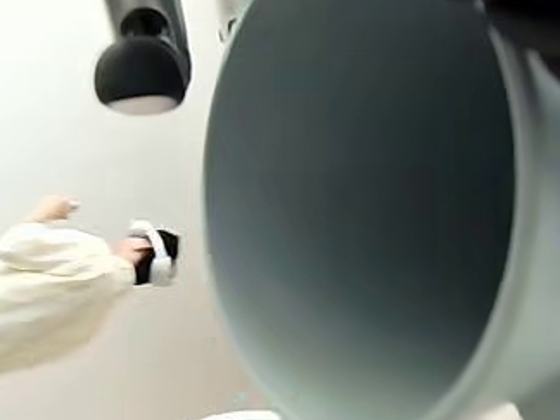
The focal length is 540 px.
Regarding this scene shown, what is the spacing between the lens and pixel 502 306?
0.229ft

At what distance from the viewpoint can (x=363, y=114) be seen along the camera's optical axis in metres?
0.132

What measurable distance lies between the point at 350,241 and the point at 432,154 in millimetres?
32

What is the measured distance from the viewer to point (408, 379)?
111mm

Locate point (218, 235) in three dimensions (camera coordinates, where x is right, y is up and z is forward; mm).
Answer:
(-14, -6, 127)

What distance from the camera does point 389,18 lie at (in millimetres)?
113

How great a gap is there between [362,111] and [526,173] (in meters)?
0.069

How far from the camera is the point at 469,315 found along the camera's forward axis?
12.4 cm

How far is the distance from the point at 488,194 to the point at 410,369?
0.052 m

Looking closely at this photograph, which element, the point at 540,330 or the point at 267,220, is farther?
the point at 267,220

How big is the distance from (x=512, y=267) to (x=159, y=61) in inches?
3.69

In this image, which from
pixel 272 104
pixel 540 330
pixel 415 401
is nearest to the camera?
pixel 540 330

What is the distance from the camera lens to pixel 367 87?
0.128m

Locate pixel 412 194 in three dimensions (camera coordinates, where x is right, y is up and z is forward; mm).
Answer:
(35, 4, 140)

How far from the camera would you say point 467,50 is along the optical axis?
12.0 cm

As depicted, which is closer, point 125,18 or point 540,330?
point 540,330

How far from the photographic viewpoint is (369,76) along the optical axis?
0.414 feet

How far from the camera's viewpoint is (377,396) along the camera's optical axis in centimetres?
10.7

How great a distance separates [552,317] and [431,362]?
44mm

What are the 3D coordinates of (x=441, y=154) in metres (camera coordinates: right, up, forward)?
(0.043, 0.015, 0.138)

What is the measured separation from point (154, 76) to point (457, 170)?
80mm

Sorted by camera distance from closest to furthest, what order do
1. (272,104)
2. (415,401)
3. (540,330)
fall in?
(540,330) → (415,401) → (272,104)

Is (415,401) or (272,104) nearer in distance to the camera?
(415,401)
